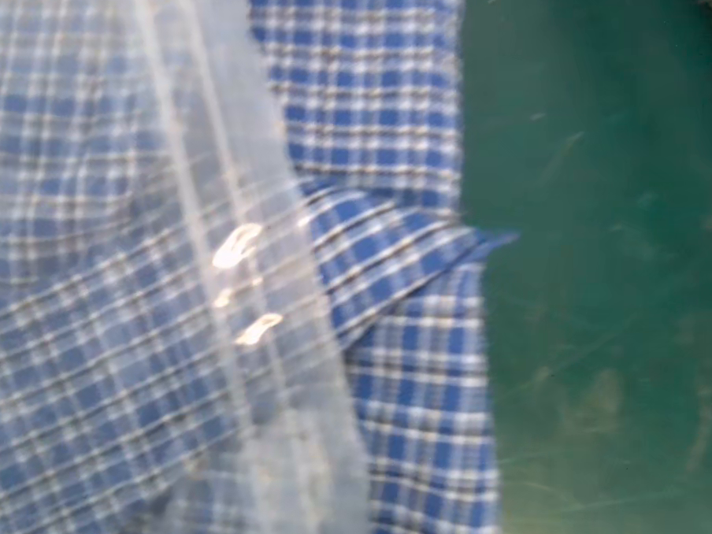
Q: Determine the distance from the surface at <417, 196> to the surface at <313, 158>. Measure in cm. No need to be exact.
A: 2
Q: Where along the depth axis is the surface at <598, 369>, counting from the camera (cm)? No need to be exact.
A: 13
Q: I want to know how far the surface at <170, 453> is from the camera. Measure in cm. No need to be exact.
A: 10
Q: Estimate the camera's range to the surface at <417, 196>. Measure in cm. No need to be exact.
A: 11
